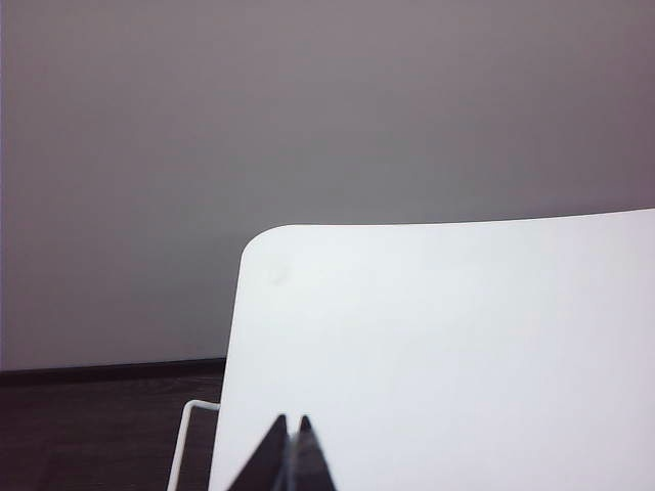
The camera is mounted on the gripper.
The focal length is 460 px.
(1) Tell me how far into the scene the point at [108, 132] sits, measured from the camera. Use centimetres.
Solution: 76.5
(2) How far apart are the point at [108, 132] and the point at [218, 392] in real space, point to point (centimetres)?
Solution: 68.9
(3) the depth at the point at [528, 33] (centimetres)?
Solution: 68.7
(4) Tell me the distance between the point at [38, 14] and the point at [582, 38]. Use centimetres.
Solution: 78.7
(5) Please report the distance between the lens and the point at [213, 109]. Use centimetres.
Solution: 74.5
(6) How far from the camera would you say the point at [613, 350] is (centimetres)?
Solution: 34.5
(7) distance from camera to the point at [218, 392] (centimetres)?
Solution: 116.9
